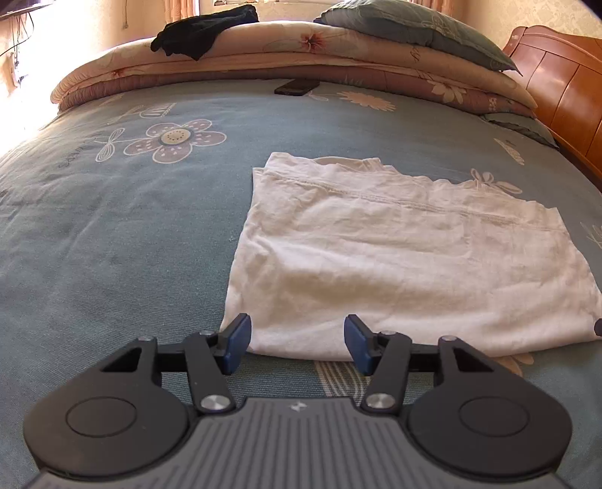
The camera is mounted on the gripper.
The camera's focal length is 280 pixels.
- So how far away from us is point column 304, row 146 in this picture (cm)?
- 38.6 cm
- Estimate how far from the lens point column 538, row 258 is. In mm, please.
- 253 mm
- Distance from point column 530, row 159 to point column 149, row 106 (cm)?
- 98.9 cm
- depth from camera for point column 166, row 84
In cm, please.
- 72.3 cm
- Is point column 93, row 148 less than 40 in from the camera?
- yes
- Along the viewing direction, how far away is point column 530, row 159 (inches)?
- 20.6 in
